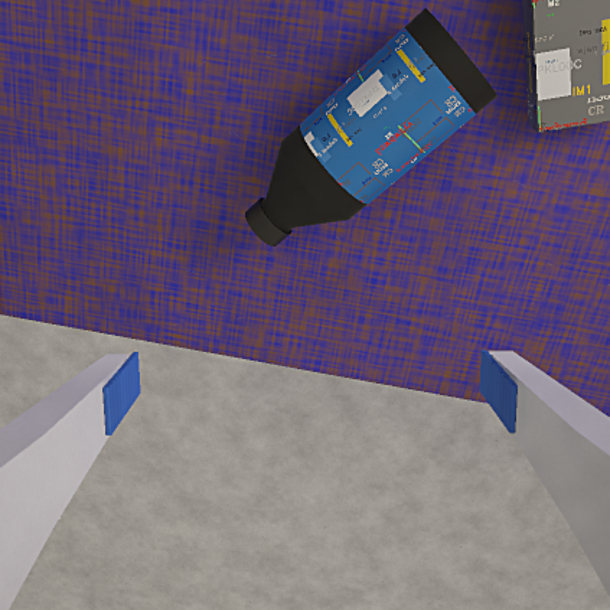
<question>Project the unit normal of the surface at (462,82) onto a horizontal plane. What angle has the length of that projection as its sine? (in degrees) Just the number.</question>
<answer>15</answer>
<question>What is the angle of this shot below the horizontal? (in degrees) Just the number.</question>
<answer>63</answer>
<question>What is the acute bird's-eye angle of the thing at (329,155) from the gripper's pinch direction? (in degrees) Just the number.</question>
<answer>43</answer>
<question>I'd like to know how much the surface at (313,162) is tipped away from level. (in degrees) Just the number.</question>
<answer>24</answer>
